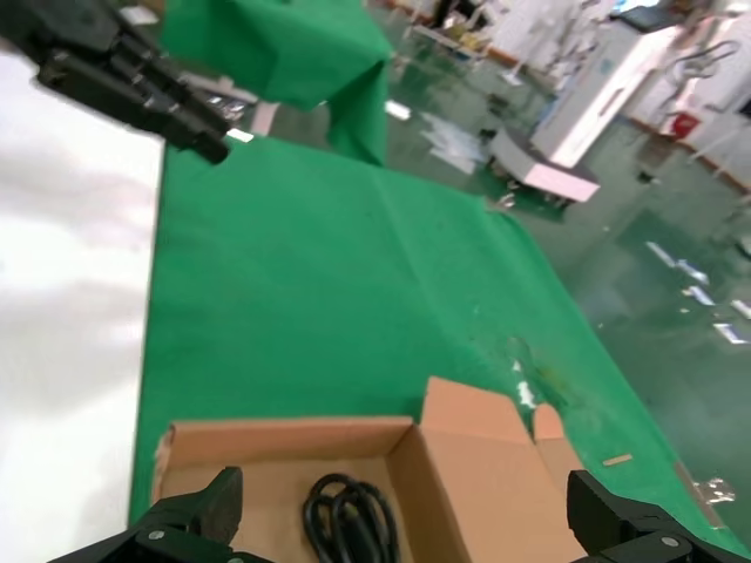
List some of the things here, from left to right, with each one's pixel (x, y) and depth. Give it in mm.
- coiled black cable: [356, 524]; 300 mm
- open cardboard box: [467, 483]; 342 mm
- white wheeled machine: [635, 40]; 2230 mm

